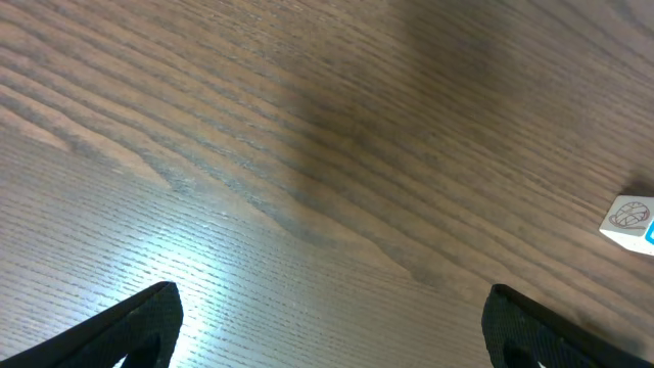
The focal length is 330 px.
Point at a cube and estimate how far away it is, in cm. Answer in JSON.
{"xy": [627, 228], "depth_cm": 21.5}
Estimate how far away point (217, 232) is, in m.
0.20
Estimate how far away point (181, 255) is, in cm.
19.9
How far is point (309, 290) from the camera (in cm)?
21.0
